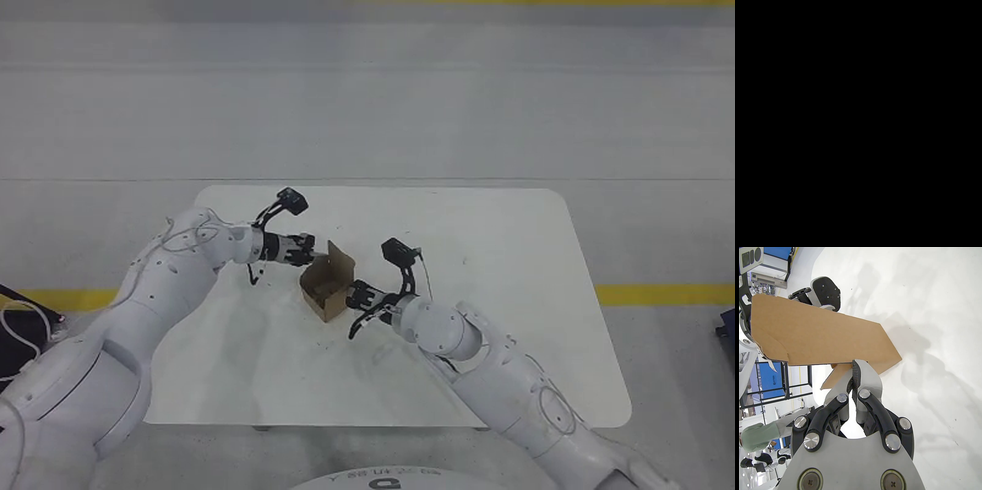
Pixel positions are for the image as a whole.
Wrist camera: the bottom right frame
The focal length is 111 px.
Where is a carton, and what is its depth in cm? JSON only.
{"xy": [820, 336], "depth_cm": 11.5}
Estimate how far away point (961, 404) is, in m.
0.121
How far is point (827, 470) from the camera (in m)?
0.047
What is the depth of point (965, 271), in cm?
10.4
